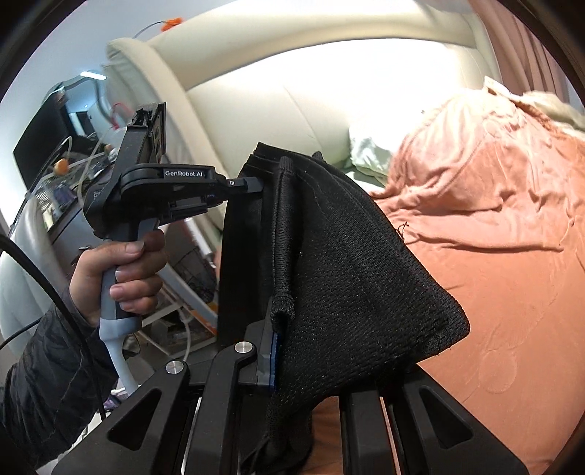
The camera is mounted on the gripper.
Tell me the distance from the viewpoint to the headboard at (293, 109). In inches, please. Don't guess: give "skip" if it isn't shown.

19.1 inches

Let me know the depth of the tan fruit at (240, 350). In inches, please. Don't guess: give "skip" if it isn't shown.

skip

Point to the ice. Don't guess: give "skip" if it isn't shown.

skip

